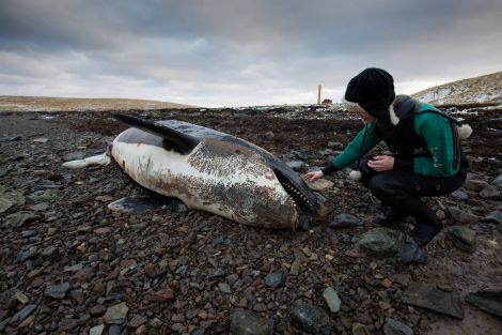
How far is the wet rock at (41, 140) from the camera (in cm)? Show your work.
Opposite edges: (33, 140), (48, 140)
Physical span ≈ 34.7 cm
Apparent span = 48 - 33 = 15 px
Focal length ≈ 310 px
Distance = focal length * physical span / apparent span = 310 * 34.7 / 15 = 717.1 cm
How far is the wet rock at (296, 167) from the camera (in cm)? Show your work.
Opposite edges: (286, 163), (307, 164)
Physical span ≈ 33.1 cm
Apparent span = sqrt((307 - 286)^2 + (164 - 163)^2) = 21 px
Distance = focal length * physical span / apparent span = 310 * 33.1 / 21 = 488.6 cm
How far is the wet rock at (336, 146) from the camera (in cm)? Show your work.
Opposite edges: (327, 145), (343, 146)
Physical span ≈ 34.3 cm
Apparent span = sqrt((343 - 327)^2 + (146 - 145)^2) = 16 px
Distance = focal length * physical span / apparent span = 310 * 34.3 / 16 = 664.6 cm
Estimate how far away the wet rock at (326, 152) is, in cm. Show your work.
Opposite edges: (317, 152), (333, 152)
Physical span ≈ 30.3 cm
Apparent span = 333 - 317 = 16 px
Distance = focal length * physical span / apparent span = 310 * 30.3 / 16 = 587.1 cm
